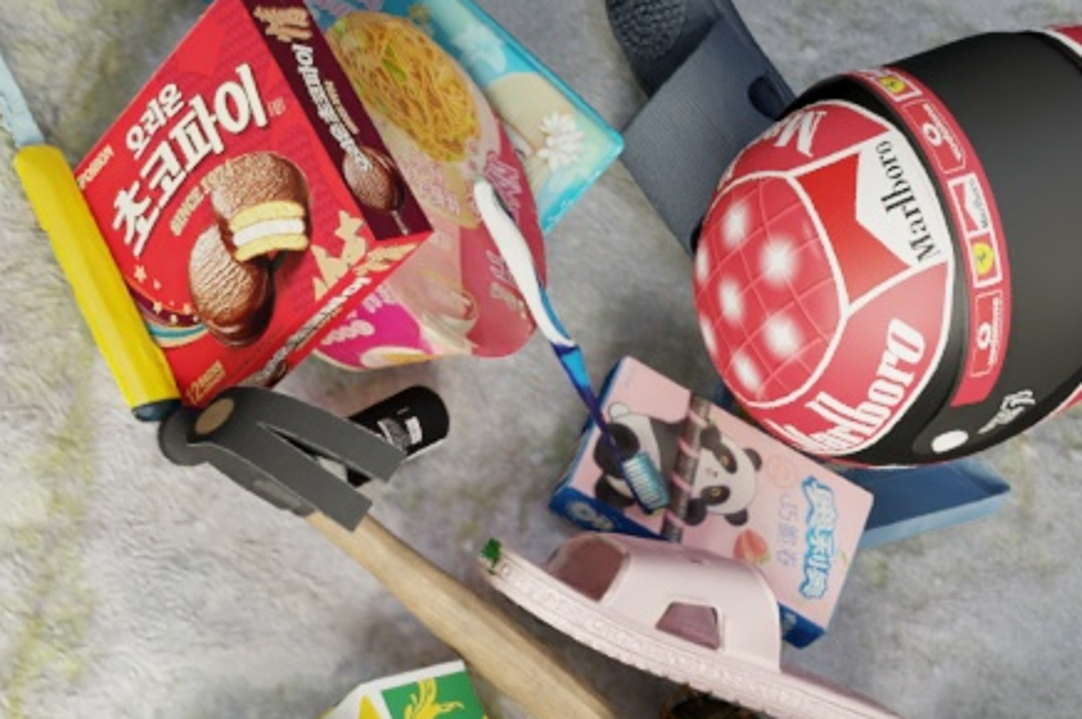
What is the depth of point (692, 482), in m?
1.147
